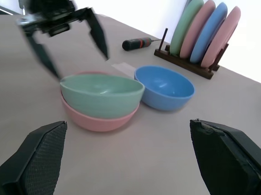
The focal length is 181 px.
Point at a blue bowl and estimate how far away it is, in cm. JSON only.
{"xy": [165, 88], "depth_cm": 43.1}
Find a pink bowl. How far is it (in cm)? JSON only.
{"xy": [99, 121], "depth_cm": 26.5}
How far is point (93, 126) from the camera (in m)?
0.277
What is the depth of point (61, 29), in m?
0.276
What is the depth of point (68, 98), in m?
0.258
